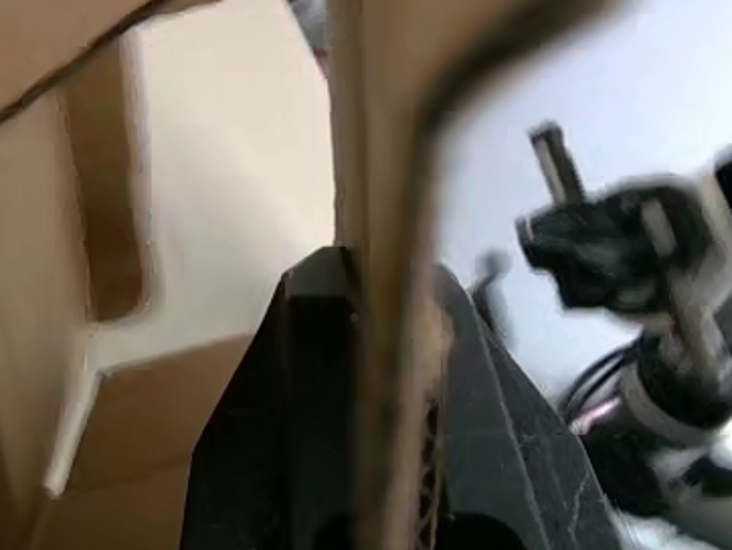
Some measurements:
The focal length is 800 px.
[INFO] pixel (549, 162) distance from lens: 35 centimeters
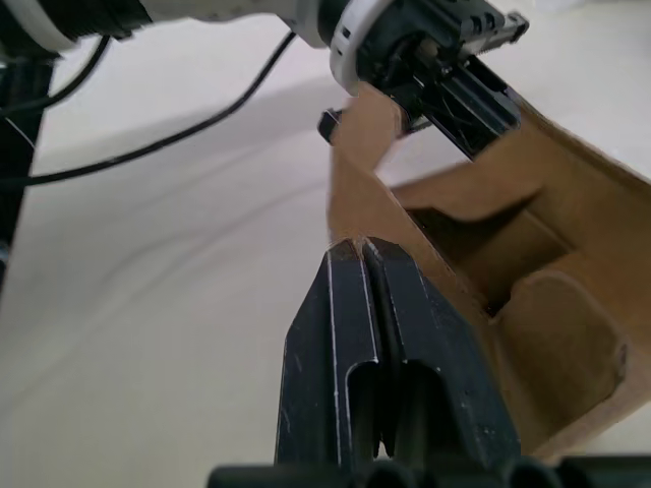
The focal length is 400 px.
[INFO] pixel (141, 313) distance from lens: 21 centimeters
